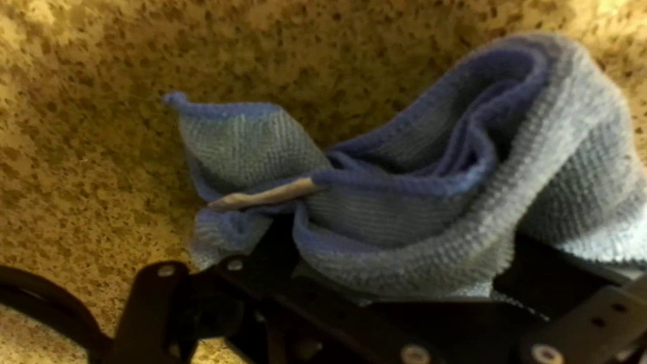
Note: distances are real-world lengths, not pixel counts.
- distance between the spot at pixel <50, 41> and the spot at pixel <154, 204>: 7.6 cm
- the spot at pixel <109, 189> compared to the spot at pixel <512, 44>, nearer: The spot at pixel <512, 44>
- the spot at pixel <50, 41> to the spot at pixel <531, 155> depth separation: 5.8 cm
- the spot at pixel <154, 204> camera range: 17.2 cm
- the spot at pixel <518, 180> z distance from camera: 8.8 cm
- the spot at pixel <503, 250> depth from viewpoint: 9.5 cm
